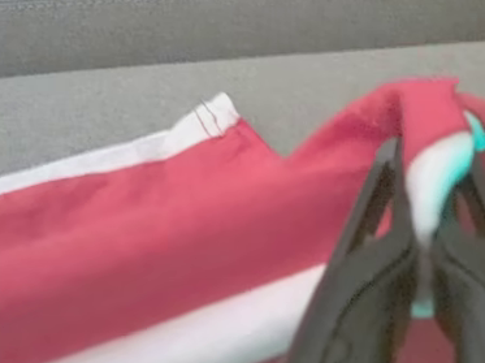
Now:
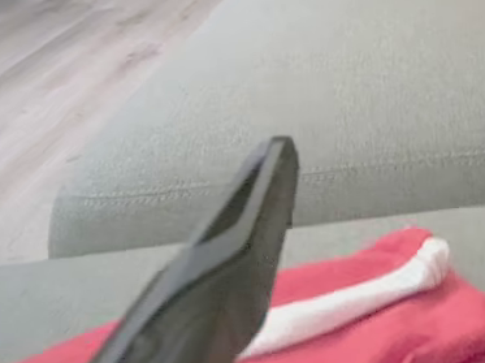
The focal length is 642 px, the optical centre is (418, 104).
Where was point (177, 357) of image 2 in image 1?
on the gripper
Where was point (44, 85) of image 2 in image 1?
out of view
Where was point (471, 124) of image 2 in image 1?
out of view
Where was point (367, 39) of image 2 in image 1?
out of view
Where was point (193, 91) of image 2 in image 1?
out of view
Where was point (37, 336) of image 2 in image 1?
out of view
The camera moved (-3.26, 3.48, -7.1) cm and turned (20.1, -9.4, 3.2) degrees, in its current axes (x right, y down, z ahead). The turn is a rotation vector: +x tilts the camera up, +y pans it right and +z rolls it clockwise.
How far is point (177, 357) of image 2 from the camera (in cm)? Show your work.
Match in image 1: it moves with the camera, so can't triangulate
Depth by eye ≈ 6.9 cm
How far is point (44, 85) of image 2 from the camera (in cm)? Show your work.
Match in image 1: out of view, so can't triangulate
Depth by eye ≈ 184.9 cm
